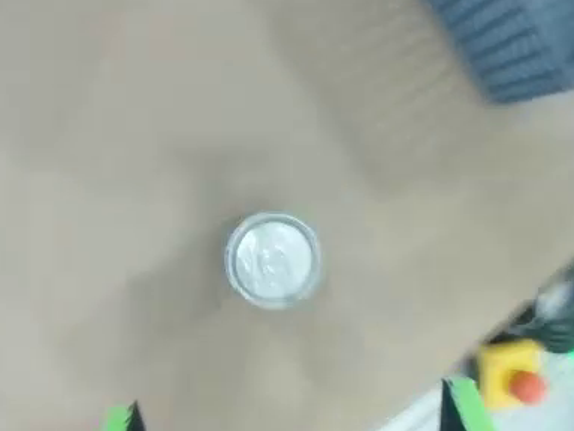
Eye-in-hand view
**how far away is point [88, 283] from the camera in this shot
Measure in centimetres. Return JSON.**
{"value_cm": 41.3}

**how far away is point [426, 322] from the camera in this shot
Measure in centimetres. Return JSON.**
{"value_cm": 47.3}

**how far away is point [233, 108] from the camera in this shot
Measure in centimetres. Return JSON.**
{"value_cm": 43.7}

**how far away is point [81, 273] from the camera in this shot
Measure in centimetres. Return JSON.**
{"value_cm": 41.2}

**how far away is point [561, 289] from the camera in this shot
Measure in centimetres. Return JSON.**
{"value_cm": 66.2}

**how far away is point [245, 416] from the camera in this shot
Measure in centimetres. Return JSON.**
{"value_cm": 43.8}

